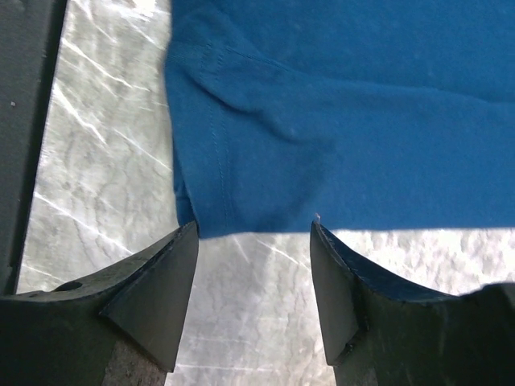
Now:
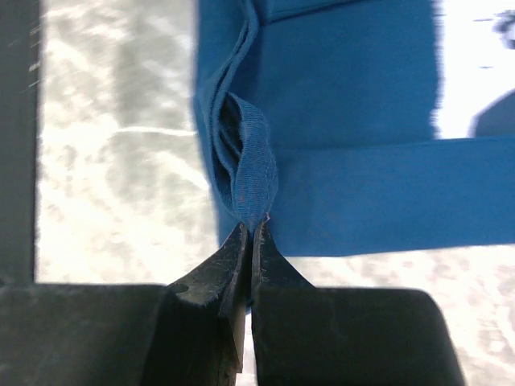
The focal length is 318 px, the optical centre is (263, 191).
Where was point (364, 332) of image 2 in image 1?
on the gripper
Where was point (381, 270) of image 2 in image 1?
[490, 249]
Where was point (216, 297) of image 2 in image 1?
on the gripper
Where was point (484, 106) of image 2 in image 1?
out of view
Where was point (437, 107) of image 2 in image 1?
out of view
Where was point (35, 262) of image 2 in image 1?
[24, 227]
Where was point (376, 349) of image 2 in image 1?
on the gripper
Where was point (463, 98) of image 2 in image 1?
out of view
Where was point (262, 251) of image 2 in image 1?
on the gripper
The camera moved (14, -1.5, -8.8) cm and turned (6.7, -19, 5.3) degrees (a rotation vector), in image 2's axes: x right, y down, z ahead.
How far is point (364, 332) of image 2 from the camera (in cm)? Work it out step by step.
In image 1: it moves with the camera, so can't triangulate
Estimated depth ≈ 3.1 cm
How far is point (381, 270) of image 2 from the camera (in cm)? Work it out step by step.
In image 1: (490, 249)
Lens distortion: small
With the camera's turn undone = (490, 249) rotated by (-6.7, 19, -5.3) degrees = (732, 284)
Parallax in x = 732 - 381 = 351 px
Pixels from centre = 732 - 263 = 469 px
Depth = (focal length * move right - pixels from centre * move ahead) / parallax = (318 * 14 - 469 * (-8.8)) / 351 = (4452 - (-4127.2)) / 351 = 8579.2 / 351 = 24.4 cm
